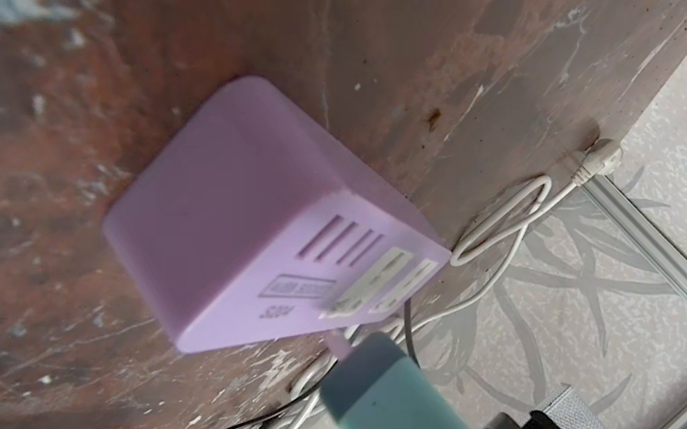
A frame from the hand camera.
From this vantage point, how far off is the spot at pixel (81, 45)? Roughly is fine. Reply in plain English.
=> The camera depth at the spot at pixel (81, 45) is 3 in.
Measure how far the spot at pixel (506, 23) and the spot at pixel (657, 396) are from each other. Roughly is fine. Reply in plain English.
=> The segment joining the spot at pixel (506, 23) and the spot at pixel (657, 396) has a length of 31 in.
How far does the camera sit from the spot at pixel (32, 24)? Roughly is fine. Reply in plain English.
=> In camera coordinates, the spot at pixel (32, 24) has a depth of 3 in.
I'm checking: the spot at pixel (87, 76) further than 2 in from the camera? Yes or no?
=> yes
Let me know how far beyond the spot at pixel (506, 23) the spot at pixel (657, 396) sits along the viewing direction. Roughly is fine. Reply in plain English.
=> The depth of the spot at pixel (657, 396) exceeds that of the spot at pixel (506, 23) by 22 in.
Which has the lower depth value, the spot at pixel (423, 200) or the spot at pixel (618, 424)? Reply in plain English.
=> Weighing the spot at pixel (423, 200) against the spot at pixel (618, 424) for camera distance, the nearer is the spot at pixel (423, 200).
